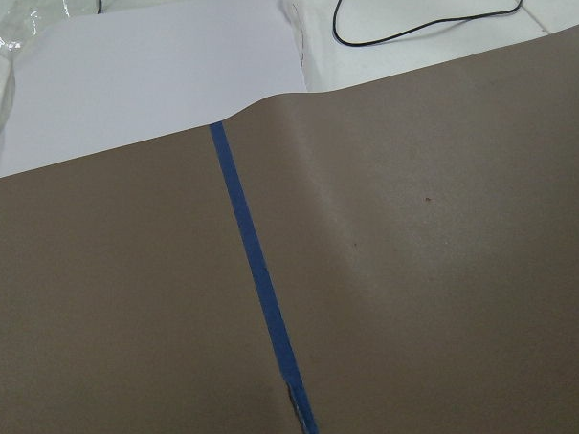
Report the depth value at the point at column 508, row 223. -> 28.8 centimetres.
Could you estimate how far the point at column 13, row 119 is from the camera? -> 49.6 centimetres.
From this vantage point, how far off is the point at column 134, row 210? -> 30.8 centimetres.
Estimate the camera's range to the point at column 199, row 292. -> 27.5 centimetres.
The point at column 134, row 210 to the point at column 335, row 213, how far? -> 13.9 centimetres.
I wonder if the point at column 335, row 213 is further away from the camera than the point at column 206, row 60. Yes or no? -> No.
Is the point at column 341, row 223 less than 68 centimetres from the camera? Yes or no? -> Yes.
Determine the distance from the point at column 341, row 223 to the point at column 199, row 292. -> 10.2 centimetres.
